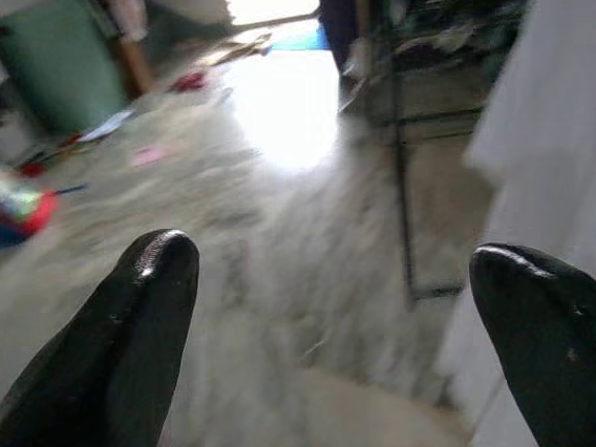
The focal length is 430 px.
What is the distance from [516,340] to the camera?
82mm

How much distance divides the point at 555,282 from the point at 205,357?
90.8 centimetres

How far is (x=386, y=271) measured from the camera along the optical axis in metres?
0.982

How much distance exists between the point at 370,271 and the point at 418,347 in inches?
8.62

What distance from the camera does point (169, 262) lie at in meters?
0.085

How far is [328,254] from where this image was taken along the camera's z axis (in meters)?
1.056

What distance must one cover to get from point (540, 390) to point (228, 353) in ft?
2.901

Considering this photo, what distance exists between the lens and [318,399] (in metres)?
0.803

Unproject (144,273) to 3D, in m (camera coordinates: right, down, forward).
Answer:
(-0.028, 0.009, 0.077)

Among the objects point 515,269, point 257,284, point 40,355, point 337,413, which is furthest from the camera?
point 257,284

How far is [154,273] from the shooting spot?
7.8 cm

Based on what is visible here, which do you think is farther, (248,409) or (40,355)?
(248,409)

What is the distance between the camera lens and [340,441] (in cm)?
74.9

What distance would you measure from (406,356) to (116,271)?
828 mm

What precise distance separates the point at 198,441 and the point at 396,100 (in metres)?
0.726

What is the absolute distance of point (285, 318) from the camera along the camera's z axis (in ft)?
3.076

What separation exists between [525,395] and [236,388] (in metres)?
0.836

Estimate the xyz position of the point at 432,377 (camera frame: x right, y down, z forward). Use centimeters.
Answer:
(25.6, 29.3, 79.0)

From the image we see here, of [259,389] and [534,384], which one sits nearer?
[534,384]

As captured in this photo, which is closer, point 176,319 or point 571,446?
point 571,446

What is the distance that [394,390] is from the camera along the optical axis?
78.8 cm

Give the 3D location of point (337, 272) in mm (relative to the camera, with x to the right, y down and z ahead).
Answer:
(93, 117, 1007)

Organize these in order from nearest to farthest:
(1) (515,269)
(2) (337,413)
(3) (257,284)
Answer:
(1) (515,269), (2) (337,413), (3) (257,284)
